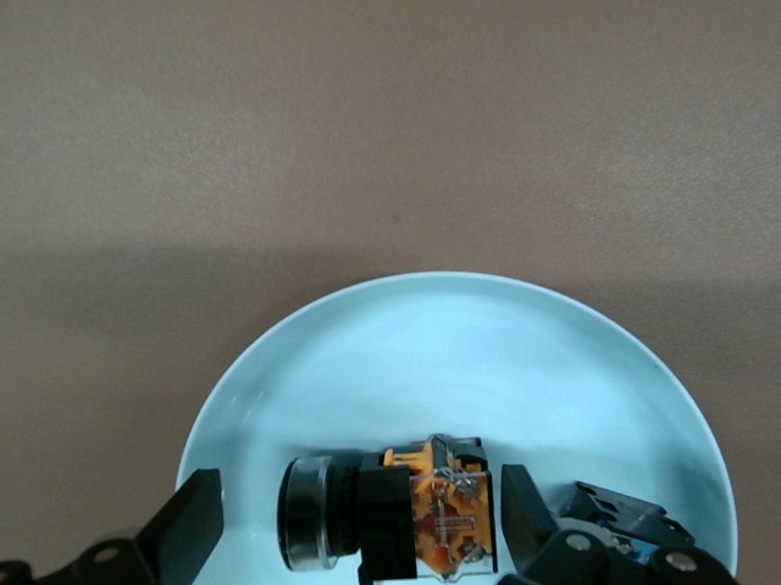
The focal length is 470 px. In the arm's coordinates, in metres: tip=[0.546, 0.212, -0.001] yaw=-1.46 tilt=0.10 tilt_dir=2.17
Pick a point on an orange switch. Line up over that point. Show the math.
Orange switch: pixel (421, 522)
Where the gripper would land: (364, 476)
Offset right in the image: about 0.021 m
Offset up in the image: about -0.004 m
Image right, in the arm's axes = (cos(yaw), sin(yaw)) = (cos(-1.46), sin(-1.46)) = (0.111, -0.994)
Image up, in the arm's axes = (-sin(yaw), cos(yaw)) = (0.994, 0.111)
Move = offset right * image right + offset up * image up = 0.021 * (0.111, -0.994) + (-0.004) * (0.994, 0.111) = (-0.002, -0.021) m
Goal = tip + move = (0.546, 0.212) + (-0.002, -0.021) = (0.544, 0.191) m
Distance to move = sqrt((-0.002)^2 + (-0.021)^2) = 0.021 m
Already lined up (within 0.02 m)? 0.021 >= 0.02, so no
